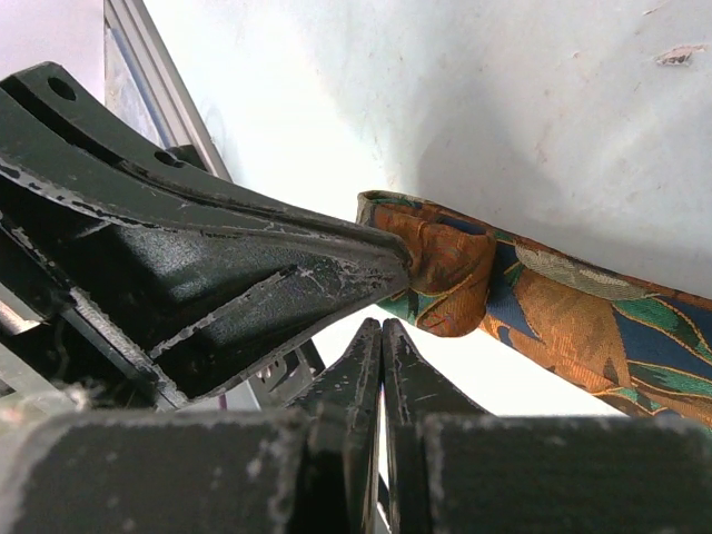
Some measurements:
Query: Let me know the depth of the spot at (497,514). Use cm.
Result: The distance between the lens and the spot at (497,514) is 3.1 centimeters.
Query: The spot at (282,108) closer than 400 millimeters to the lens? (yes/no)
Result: Yes.
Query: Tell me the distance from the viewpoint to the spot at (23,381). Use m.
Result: Looking through the camera, the spot at (23,381) is about 0.132 meters away.
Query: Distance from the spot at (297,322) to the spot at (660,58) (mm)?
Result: The vector from the spot at (660,58) to the spot at (297,322) has a length of 125 millimeters.
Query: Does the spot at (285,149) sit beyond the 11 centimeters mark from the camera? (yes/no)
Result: Yes.
